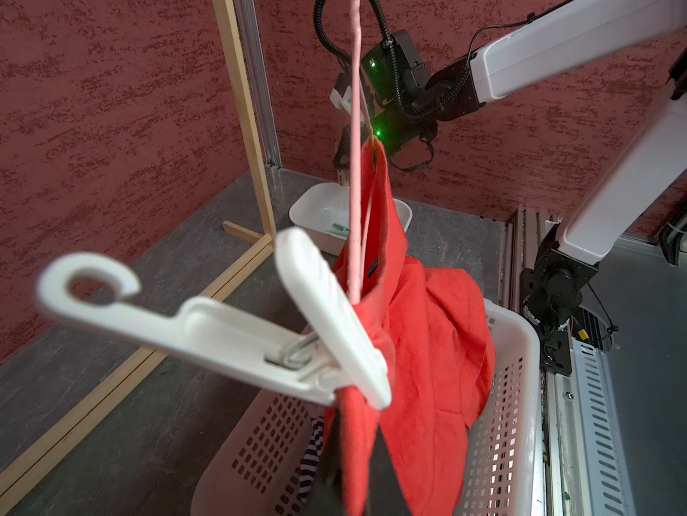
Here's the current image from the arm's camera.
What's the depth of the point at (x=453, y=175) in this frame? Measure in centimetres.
73.7cm
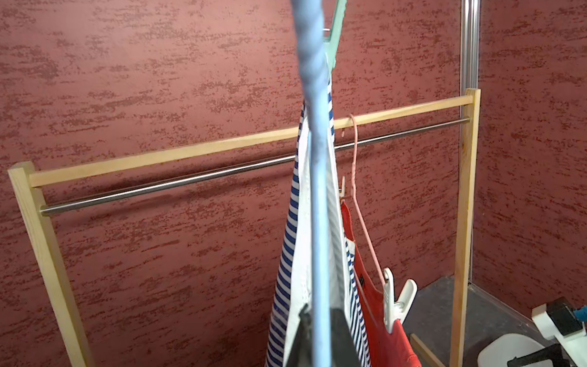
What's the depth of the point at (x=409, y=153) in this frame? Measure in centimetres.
84.2cm
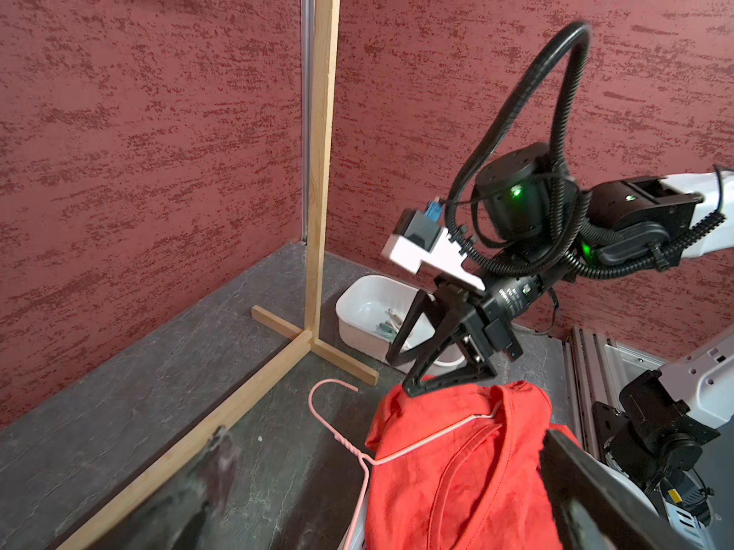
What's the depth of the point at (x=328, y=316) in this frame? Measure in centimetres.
63.9cm
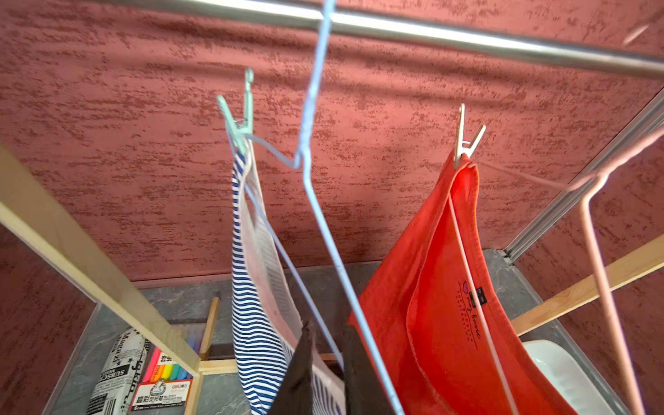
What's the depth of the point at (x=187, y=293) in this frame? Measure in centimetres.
56.1cm
